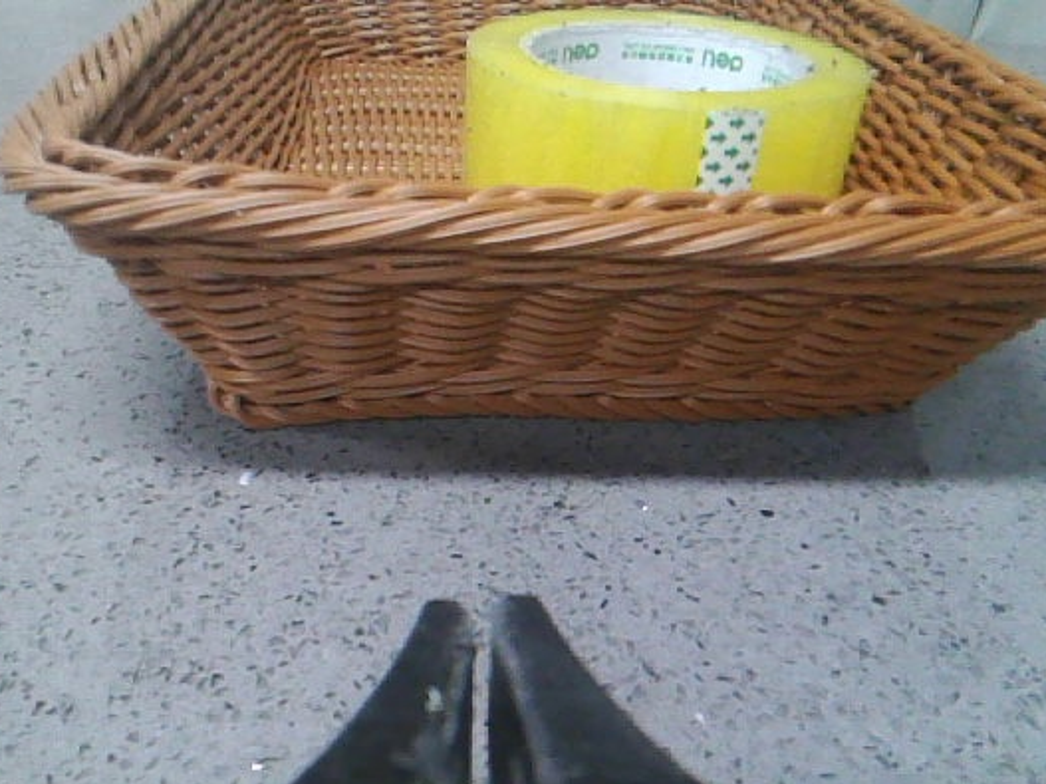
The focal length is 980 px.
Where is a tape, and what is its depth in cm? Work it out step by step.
Position in the image: (663, 106)
Endpoints: (465, 98), (862, 105)
Size in the image = √((862 - 465)² + (105 - 98)²) = 397 px
Physical size ≈ 10.4 cm
Depth = focal length · physical size / size in the image = 980 · 10.4 / 397 = 25.7 cm
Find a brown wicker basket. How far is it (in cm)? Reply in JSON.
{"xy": [540, 300], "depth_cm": 19.5}
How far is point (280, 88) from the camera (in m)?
0.371
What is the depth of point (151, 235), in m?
0.170
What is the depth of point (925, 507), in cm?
21.9
